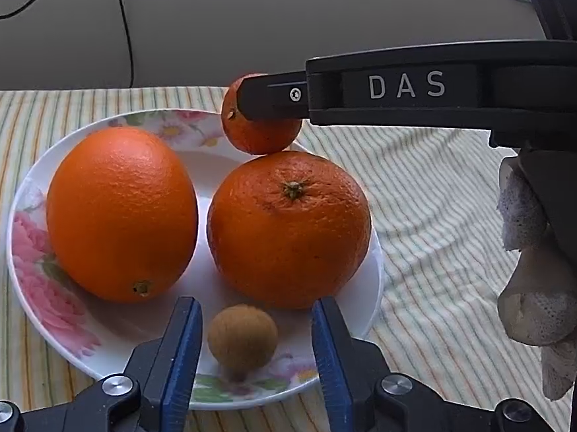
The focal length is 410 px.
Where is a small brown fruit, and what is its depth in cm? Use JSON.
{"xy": [243, 334], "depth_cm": 11.7}
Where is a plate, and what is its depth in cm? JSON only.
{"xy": [37, 301], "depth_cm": 13.3}
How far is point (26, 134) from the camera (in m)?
0.24
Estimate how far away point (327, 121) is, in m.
0.11
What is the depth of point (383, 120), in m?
0.09
